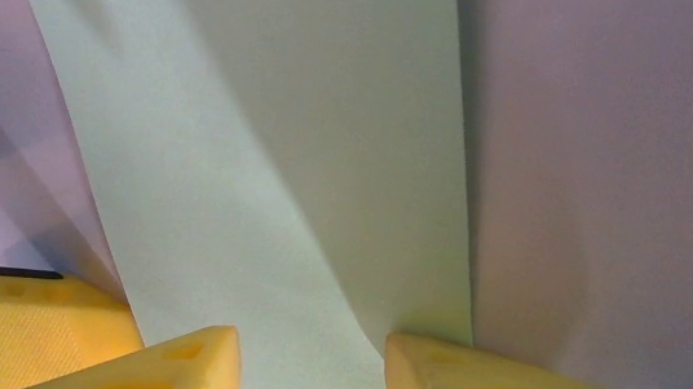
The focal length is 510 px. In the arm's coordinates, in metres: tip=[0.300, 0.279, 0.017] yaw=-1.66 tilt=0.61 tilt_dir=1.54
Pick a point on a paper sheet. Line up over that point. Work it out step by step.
Paper sheet: pixel (247, 17)
Spot straight below the gripper: (336, 335)
Error right in the image: about -0.018 m
Error up in the image: about 0.058 m
Image right, in the arm's axes = (cos(yaw), sin(yaw)) = (cos(-1.66), sin(-1.66)) = (-0.089, -0.996)
Image up, in the arm's axes = (-sin(yaw), cos(yaw)) = (0.996, -0.089)
Move = error right * image right + error up * image up = -0.018 * (-0.089, -0.996) + 0.058 * (0.996, -0.089) = (0.059, 0.013) m
Goal = tip + move = (0.300, 0.279) + (0.059, 0.013) = (0.359, 0.292) m
Length of the move = sqrt(0.059^2 + 0.013^2) = 0.060 m
Lined up before the move (within 0.02 m)? 0.060 >= 0.02, so no
